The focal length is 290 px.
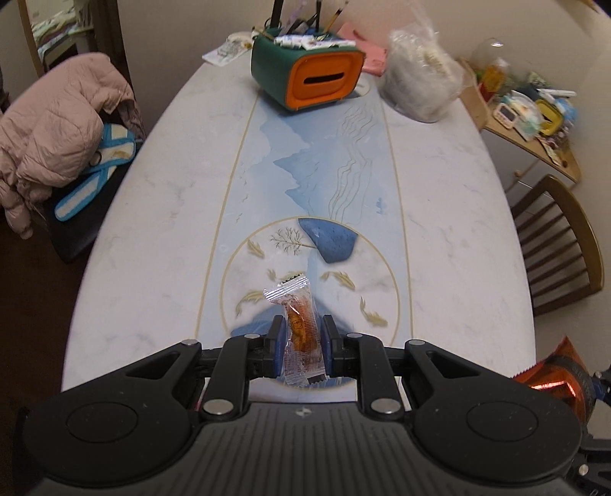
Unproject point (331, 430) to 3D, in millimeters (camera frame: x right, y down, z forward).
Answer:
(6, 37, 52)

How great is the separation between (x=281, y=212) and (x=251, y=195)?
0.056 metres

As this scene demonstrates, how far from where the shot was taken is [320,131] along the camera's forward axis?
0.528 metres

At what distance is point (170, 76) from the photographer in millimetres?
910

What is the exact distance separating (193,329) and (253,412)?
1.019 feet

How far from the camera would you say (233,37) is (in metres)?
0.658

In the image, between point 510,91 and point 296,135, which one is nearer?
point 296,135

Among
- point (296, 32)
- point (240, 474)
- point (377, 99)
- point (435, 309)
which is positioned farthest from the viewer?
point (377, 99)

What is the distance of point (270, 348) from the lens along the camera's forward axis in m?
0.107

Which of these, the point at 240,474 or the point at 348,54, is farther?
the point at 348,54

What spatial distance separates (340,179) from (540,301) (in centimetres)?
97.9

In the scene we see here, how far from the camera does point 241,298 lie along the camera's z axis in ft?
1.195

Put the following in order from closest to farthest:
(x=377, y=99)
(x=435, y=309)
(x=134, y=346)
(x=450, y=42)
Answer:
(x=134, y=346)
(x=435, y=309)
(x=377, y=99)
(x=450, y=42)

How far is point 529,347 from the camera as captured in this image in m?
0.397

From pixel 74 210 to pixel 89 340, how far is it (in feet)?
1.978

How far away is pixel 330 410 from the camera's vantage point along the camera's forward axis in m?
0.059

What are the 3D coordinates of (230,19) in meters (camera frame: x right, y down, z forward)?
(-0.246, -0.800, 0.706)

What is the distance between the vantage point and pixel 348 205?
1.505 feet

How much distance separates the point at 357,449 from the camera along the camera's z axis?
1.81 inches

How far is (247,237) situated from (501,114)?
865mm

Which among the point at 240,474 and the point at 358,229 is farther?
the point at 358,229

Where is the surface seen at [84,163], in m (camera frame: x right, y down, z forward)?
(-0.656, -0.274, 0.645)

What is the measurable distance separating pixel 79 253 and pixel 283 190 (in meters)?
0.651
